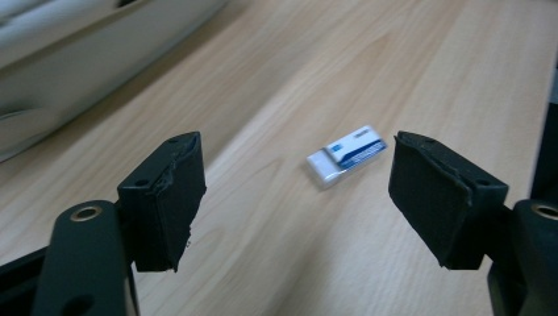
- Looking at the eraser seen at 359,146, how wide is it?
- about 1.7 centimeters
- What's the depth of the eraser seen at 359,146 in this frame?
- about 15.2 centimeters
